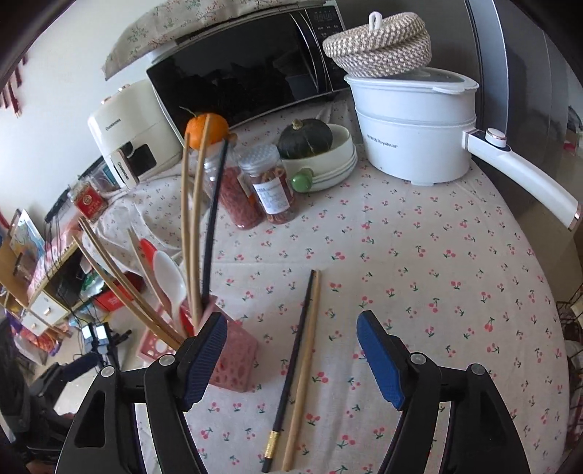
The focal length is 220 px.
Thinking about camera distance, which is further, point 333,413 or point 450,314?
point 450,314

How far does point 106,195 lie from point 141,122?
0.913 ft

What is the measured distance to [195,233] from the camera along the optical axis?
0.542 ft

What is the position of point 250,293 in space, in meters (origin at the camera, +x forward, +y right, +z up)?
(0.294, -0.058, -0.050)

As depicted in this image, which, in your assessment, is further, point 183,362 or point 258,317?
point 258,317

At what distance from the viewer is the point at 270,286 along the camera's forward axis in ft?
0.96

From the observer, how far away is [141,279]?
901 mm

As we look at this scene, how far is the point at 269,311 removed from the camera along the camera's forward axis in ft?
0.89

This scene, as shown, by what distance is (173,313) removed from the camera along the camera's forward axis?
0.618ft

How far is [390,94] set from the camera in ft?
0.73

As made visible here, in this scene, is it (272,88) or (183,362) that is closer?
(183,362)

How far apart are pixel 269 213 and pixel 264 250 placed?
59mm

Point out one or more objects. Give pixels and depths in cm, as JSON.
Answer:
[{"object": "pink basket", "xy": [233, 360], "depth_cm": 19.9}, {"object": "bench", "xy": [437, 274], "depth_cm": 22.9}, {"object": "white pot", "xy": [411, 131], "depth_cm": 24.8}]

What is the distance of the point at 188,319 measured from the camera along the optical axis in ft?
0.65

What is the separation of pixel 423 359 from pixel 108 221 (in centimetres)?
75.9

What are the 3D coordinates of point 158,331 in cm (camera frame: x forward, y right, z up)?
(17.8, -12.9, -7.2)

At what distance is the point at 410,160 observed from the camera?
0.950ft

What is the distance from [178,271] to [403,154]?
0.34 meters
